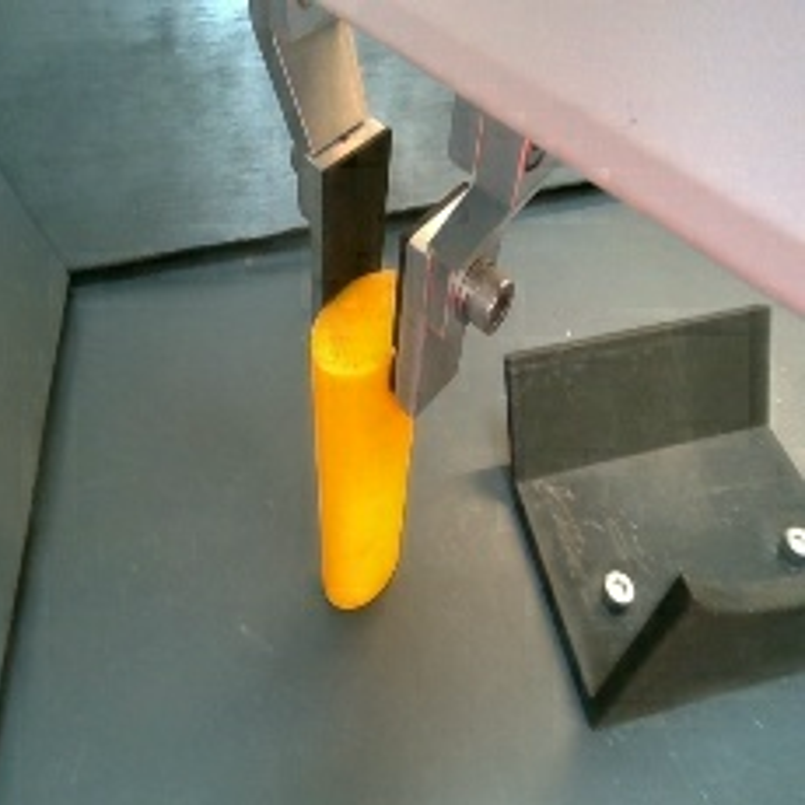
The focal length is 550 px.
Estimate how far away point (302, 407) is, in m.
0.264
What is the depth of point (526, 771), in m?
0.185
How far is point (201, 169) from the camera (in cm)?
30.5
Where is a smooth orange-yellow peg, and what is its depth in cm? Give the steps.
Position in the image: (365, 439)
Endpoints: (315, 443), (410, 438)
Size in the image = √((410 - 315)² + (443 - 438)²) = 95 px
Physical size ≈ 3.0 cm
Depth = focal length × physical size / size in the image = 550 × 3.0 / 95 = 17.4 cm
